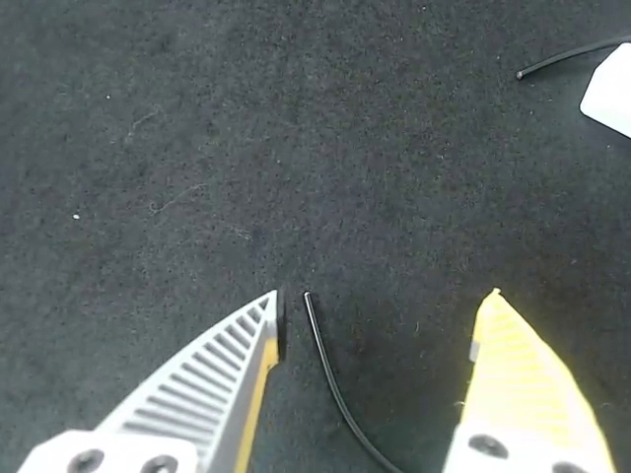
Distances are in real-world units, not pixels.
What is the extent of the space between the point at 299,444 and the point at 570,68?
20.3 cm

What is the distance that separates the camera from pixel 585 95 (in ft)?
0.658

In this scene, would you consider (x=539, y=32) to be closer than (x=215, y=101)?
No

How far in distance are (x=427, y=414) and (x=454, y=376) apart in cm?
1.7

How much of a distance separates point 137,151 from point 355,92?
0.096 meters

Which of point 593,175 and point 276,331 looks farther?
point 593,175

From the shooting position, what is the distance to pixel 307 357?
0.558 ft

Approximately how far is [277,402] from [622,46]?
8.20 inches

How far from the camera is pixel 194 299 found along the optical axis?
0.172 metres

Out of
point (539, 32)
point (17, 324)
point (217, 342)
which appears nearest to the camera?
point (217, 342)

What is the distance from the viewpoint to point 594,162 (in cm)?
19.9

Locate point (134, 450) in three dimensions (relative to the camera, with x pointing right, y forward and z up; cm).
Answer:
(-2.8, 7.4, -3.6)

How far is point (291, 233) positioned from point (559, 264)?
0.367 feet

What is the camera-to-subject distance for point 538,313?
0.181 metres

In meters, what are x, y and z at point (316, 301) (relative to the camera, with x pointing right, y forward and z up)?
(0.005, 0.175, -0.027)

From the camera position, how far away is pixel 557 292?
0.602 ft

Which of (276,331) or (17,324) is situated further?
(17,324)

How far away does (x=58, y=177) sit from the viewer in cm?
17.9

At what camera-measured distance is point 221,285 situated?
0.571 feet

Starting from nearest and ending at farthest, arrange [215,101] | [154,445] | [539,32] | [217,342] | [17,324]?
[154,445] < [217,342] < [17,324] < [215,101] < [539,32]

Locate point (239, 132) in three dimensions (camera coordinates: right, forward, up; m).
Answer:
(-0.028, 0.189, 0.042)

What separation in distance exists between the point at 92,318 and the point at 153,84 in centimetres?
9.9

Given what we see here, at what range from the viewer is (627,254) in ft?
0.623
